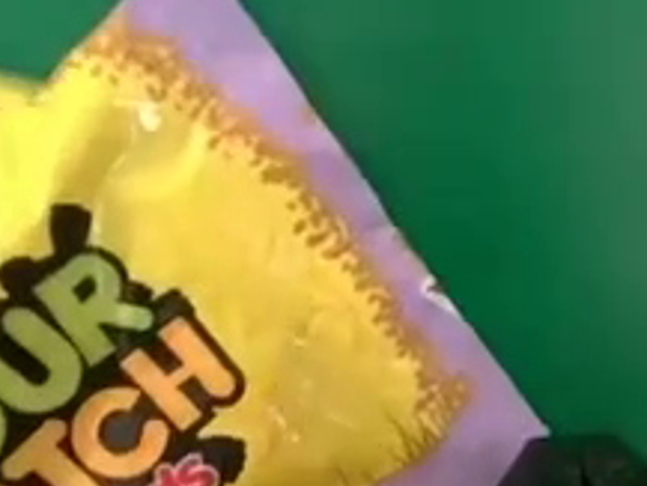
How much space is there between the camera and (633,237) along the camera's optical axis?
10.8cm

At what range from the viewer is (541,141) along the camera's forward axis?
0.109 metres

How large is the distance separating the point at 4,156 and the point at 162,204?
1.7cm

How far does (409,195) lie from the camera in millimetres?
111

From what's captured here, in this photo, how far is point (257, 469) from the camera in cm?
10.8

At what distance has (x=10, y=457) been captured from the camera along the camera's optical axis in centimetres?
10.7

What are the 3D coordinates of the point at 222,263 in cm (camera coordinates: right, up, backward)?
(-1.1, -0.2, -10.9)

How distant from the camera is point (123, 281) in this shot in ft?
0.356

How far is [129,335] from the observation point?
0.108 metres

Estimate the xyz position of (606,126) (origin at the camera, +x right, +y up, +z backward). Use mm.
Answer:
(32, 13, -108)

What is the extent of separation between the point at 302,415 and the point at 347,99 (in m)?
0.036

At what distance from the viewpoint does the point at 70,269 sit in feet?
0.356

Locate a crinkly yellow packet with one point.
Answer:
(25, 484)

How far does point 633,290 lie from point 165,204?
53mm
